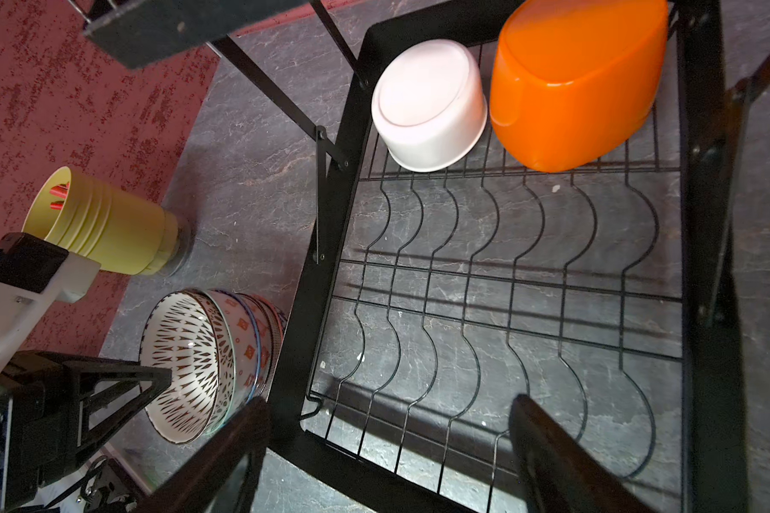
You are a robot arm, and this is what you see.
[request] Find the left/right offset of the orange bowl @ (575, 84) relative to the tips of the gripper.
[reply] 12.0 centimetres right
[request] How far ahead of the fingertips, along the approach axis, is the top bowl @ (188, 355)?
[reply] approx. 15.0 centimetres
[request] Check the distance from my fingertips to the white bowl @ (427, 106).
[reply] approx. 23.2 centimetres
[request] Is the orange bowl @ (575, 84) beyond where the jaws end up after a 30 centimetres advance along their pointing direction?
[reply] nope
